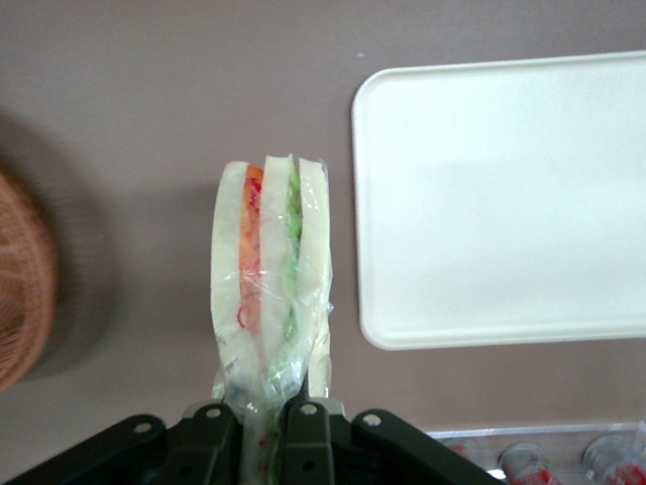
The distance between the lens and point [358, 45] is 33.3 cm.
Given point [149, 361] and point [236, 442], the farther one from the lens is point [149, 361].
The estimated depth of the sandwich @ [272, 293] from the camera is 13.7 cm.
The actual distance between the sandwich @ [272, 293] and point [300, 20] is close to 28.2 cm.
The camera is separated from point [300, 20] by 32.8 cm.
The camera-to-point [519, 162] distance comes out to 35.8 cm.
